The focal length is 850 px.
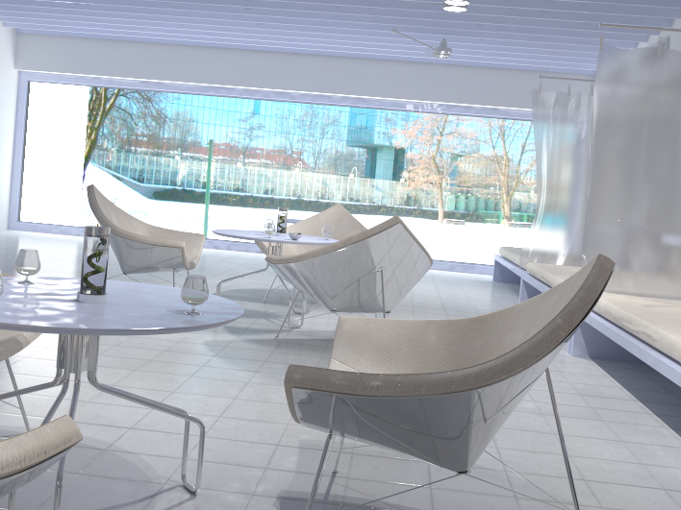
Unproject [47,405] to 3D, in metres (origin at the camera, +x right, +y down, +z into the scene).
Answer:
(-1.05, 0.54, 3.06)

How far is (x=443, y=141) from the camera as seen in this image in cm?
1184

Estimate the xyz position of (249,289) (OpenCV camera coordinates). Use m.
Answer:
(-0.73, 0.28, 6.87)

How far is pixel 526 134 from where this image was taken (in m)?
11.8

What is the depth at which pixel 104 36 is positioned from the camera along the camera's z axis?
33.7 feet

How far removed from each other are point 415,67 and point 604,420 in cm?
707

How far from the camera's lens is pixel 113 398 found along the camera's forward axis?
325cm

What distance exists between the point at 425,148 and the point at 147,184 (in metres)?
4.00

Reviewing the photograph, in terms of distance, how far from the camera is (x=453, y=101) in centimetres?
1004

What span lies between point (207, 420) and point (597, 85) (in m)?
3.22

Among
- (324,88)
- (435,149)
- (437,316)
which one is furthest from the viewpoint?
(435,149)

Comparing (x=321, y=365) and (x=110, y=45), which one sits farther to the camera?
(x=110, y=45)

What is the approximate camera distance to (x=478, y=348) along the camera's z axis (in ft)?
8.24

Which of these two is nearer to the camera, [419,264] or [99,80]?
[419,264]

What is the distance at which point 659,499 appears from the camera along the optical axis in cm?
267

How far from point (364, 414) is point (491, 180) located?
10.2 metres

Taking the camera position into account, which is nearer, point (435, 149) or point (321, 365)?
point (321, 365)

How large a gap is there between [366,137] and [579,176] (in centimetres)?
505

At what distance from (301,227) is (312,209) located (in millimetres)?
5410

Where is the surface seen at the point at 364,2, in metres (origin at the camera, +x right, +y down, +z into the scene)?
(0.20, -2.17, 7.25)

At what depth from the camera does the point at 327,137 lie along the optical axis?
11.9 meters

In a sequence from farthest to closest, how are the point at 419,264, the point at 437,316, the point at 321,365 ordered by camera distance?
1. the point at 437,316
2. the point at 419,264
3. the point at 321,365

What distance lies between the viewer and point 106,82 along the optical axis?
1046 centimetres
